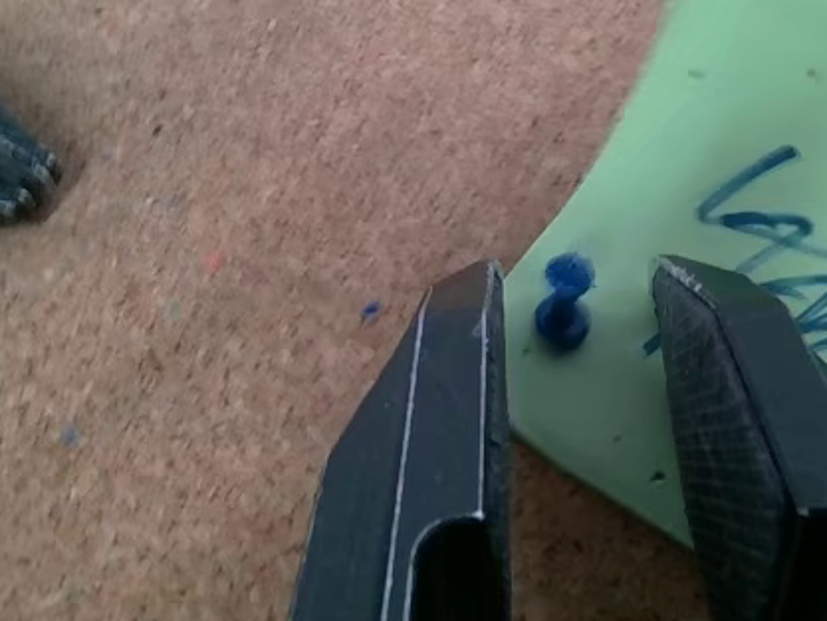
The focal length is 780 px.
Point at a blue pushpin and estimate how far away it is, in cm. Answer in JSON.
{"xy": [562, 318], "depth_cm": 10.4}
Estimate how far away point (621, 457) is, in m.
0.095
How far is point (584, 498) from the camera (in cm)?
9.4
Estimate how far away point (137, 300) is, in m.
0.119
